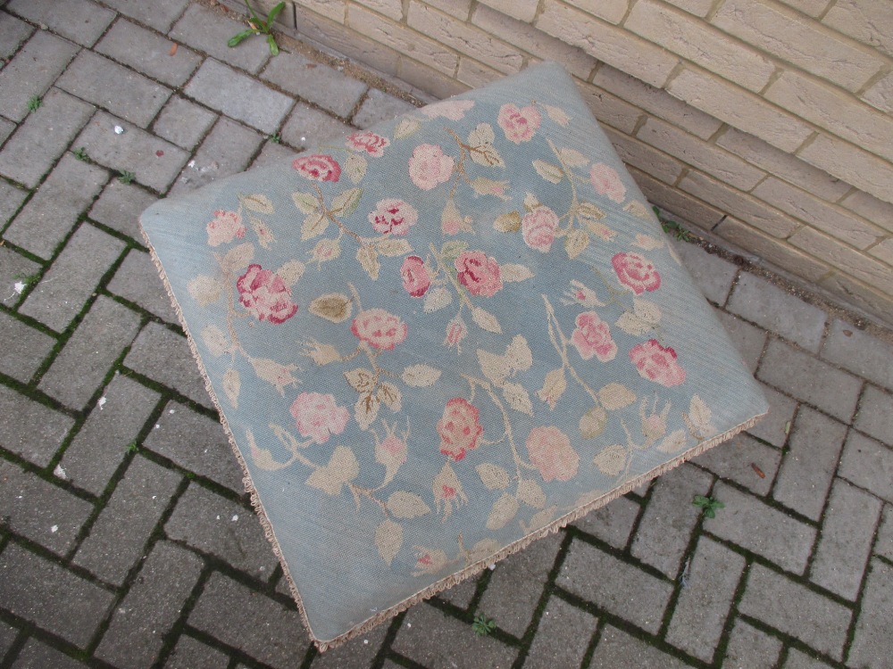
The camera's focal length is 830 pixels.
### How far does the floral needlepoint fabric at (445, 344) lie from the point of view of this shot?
97.9 cm

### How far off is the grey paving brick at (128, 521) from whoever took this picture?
129.3 cm

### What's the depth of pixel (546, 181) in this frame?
105.0 cm

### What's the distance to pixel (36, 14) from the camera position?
155.3 cm

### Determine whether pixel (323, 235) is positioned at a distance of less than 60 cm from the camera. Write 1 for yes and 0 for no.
0

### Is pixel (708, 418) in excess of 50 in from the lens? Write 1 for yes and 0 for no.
0

